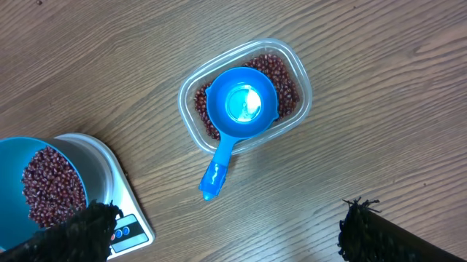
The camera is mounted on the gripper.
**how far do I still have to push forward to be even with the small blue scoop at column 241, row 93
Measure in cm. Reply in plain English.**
The forward distance from the fingertips along the approach axis to the small blue scoop at column 241, row 93 is 23.5 centimeters.

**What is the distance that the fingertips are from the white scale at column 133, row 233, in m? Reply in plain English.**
The Euclidean distance from the gripper fingertips to the white scale at column 133, row 233 is 0.360 meters.

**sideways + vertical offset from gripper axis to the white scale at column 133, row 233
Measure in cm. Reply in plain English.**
The in-plane displacement from the gripper axis to the white scale at column 133, row 233 amounts to 16.2 centimeters left and 24.6 centimeters down.

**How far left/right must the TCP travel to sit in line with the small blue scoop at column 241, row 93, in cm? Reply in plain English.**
The lateral shift required before the jaws line up with the small blue scoop at column 241, row 93 is 1.1 centimeters right.

